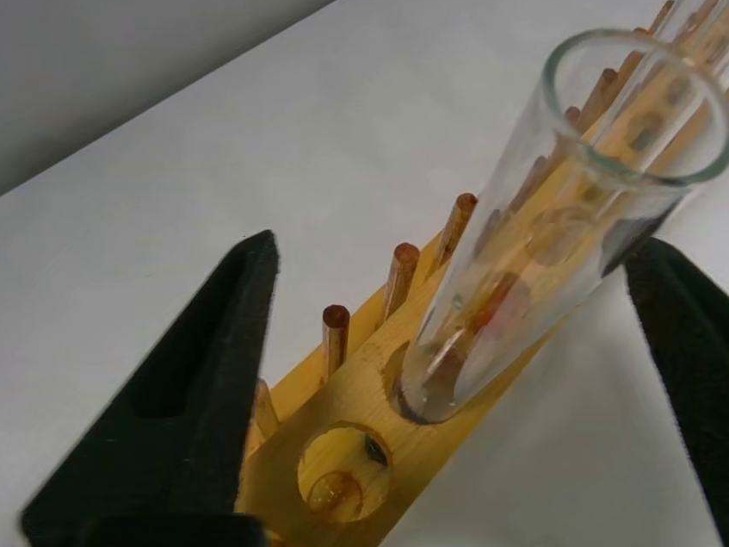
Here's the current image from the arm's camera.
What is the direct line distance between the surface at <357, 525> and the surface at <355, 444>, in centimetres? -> ~2.1 centimetres
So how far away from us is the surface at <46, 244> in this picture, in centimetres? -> ~25.3 centimetres
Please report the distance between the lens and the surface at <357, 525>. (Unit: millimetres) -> ~127 millimetres
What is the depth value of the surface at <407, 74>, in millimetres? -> ~314 millimetres
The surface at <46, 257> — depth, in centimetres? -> ~25.0 centimetres
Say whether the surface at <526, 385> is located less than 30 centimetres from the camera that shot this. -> Yes
